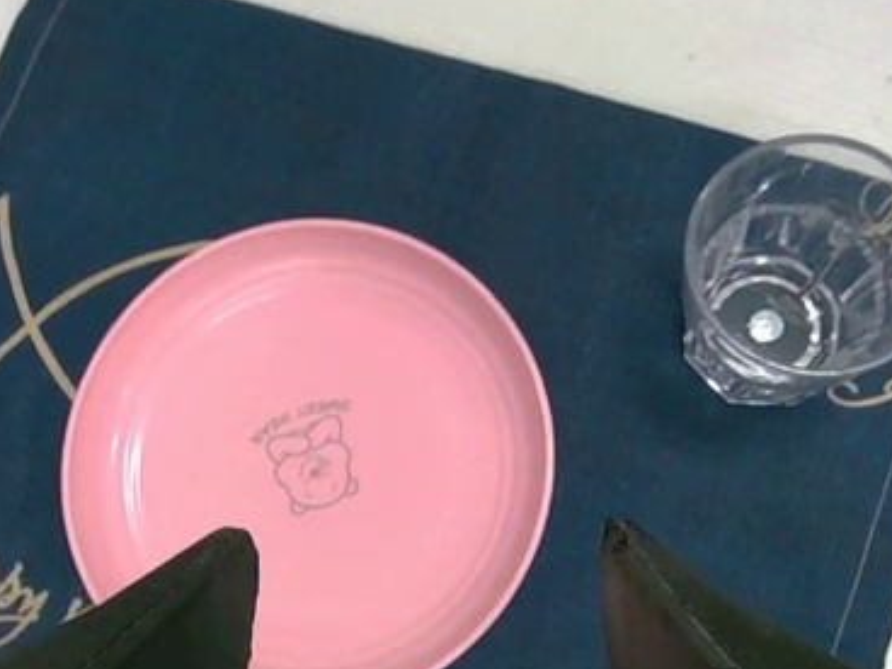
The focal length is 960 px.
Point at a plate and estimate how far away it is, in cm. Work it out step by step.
Position in the image: (318, 389)
Endpoints: (122, 317), (508, 603)
Apparent size = √((508 − 122)² + (603 − 317)²) = 480 px
Physical size ≈ 19.7 cm
Depth = focal length × physical size / apparent size = 960 × 19.7 / 480 = 39.4 cm
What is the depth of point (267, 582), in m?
0.392
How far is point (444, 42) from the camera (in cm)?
43.6
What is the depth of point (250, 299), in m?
0.410
